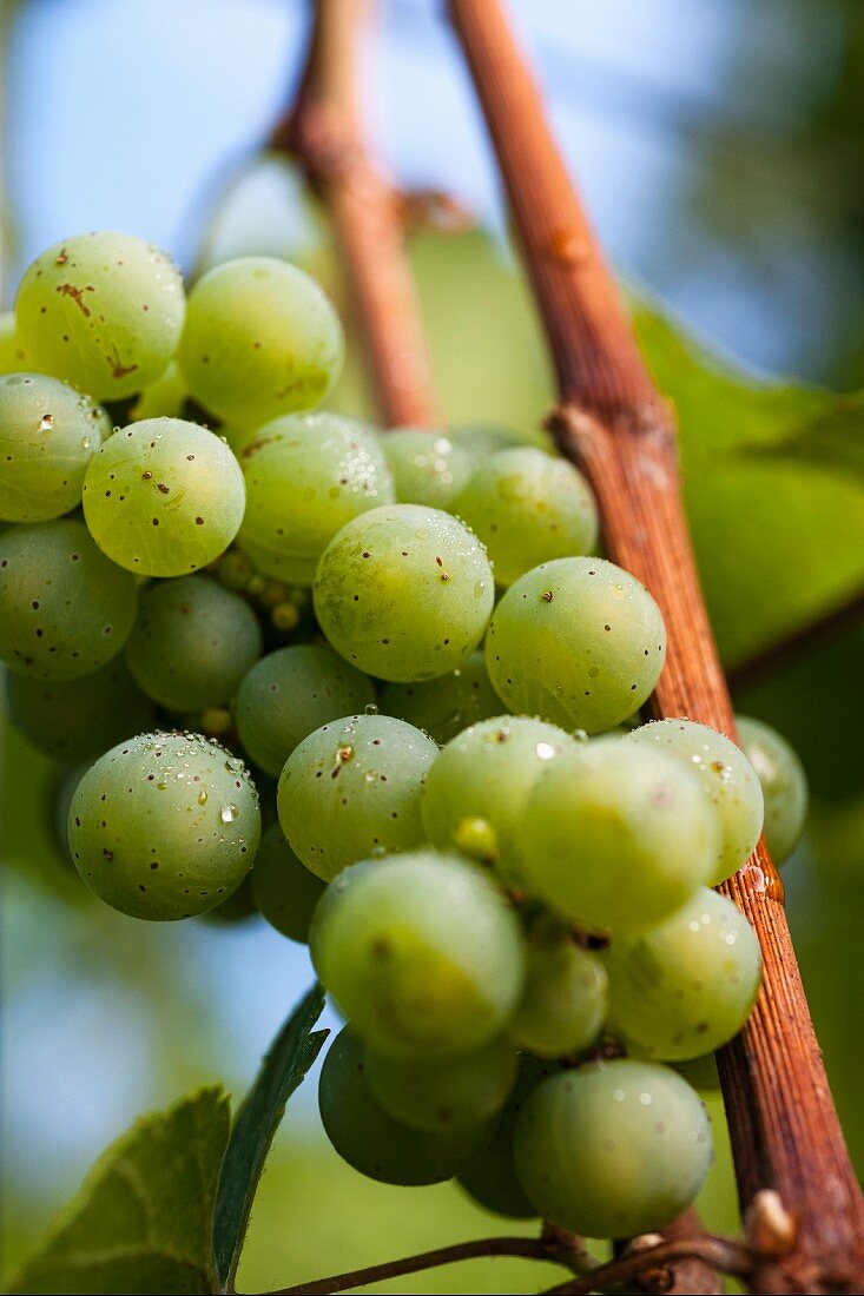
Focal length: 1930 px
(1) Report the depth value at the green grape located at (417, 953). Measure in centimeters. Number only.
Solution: 12.4
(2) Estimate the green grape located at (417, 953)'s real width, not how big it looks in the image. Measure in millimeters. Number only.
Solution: 14
